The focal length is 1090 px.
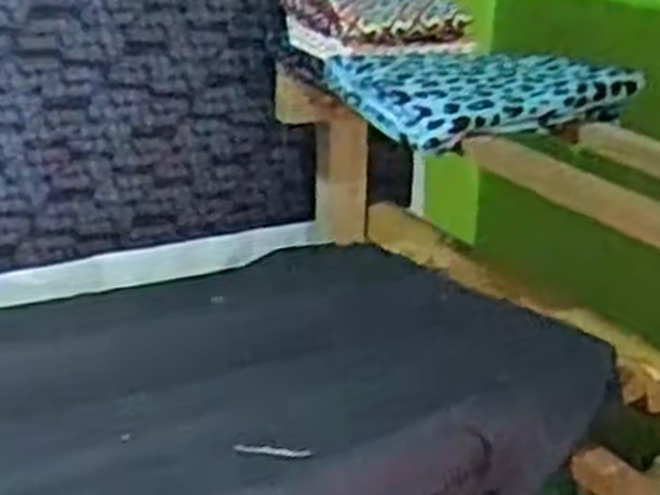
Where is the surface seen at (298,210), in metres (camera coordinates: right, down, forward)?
(-0.042, -0.047, 1.469)

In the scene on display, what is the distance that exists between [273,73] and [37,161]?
31.3cm

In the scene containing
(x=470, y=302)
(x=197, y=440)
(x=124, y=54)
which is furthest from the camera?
(x=124, y=54)

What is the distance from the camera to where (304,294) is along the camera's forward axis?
1200mm

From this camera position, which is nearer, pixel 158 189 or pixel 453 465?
pixel 453 465

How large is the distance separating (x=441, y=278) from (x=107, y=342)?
404mm

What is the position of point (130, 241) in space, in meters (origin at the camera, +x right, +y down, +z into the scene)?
(-0.255, -0.006, 1.407)

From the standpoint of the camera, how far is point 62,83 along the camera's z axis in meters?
1.293

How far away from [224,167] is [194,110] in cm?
8.3

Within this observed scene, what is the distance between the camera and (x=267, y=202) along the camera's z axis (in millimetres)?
1452

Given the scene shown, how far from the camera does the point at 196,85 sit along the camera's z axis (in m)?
1.376

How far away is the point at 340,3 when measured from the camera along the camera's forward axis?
121.3 cm

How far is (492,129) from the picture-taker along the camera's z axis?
3.563 ft

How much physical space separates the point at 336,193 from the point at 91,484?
1.987ft

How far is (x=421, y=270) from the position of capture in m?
1.285

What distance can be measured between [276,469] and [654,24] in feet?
2.557

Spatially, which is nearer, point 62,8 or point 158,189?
point 62,8

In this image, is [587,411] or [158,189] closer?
[587,411]

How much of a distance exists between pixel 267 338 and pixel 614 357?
34.3 cm

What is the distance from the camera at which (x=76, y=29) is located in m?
1.281

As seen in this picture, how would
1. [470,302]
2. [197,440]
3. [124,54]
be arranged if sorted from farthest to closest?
[124,54], [470,302], [197,440]

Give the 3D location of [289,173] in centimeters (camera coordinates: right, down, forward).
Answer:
(-5.3, -9.6, 145.4)

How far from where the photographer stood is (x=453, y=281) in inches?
49.16
